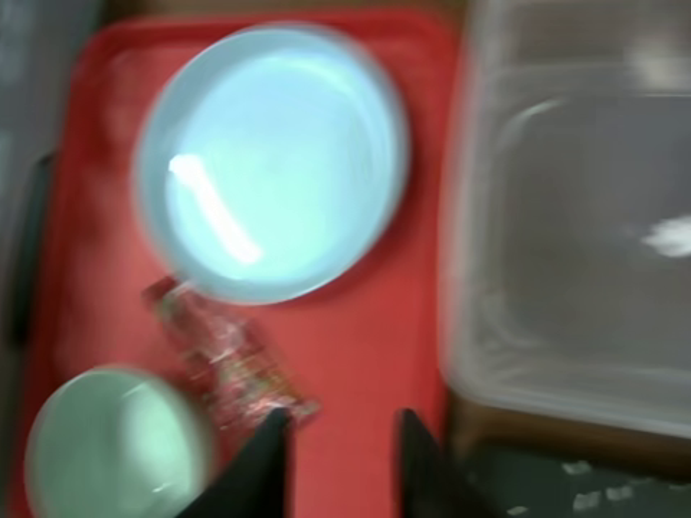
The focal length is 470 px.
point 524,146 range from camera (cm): 28.7
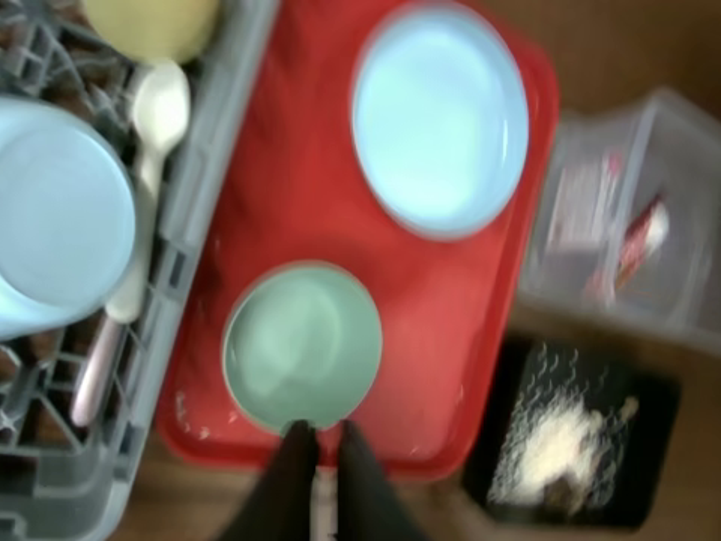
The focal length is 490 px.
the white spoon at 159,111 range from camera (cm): 28.8
